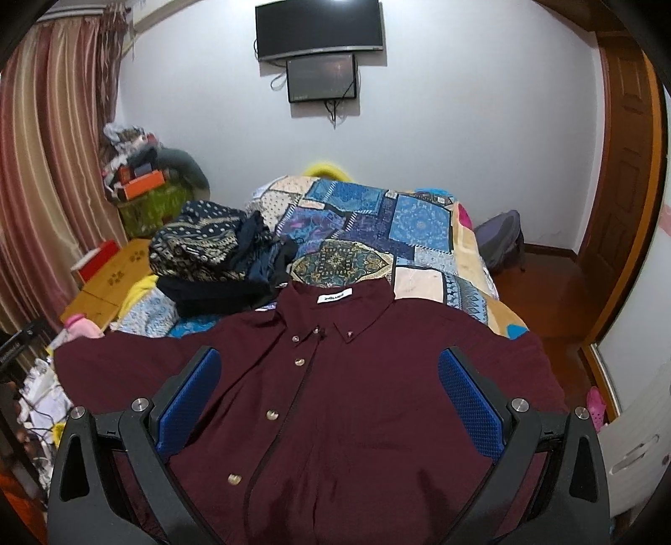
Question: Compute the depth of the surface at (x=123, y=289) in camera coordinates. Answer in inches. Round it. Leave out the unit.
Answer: 27

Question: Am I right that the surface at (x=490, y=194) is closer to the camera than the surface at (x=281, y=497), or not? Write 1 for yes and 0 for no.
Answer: 0

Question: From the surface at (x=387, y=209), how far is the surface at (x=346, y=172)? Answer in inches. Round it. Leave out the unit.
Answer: 34

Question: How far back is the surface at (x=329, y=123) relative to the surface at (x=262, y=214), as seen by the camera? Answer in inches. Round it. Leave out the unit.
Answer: 23

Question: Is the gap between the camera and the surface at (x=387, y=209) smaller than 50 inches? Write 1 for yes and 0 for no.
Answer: 1

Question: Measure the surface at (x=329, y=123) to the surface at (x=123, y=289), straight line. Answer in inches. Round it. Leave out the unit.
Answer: 54

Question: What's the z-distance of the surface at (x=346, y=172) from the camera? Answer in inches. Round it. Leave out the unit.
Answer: 60

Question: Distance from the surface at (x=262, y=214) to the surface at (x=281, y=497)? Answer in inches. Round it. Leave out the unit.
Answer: 29

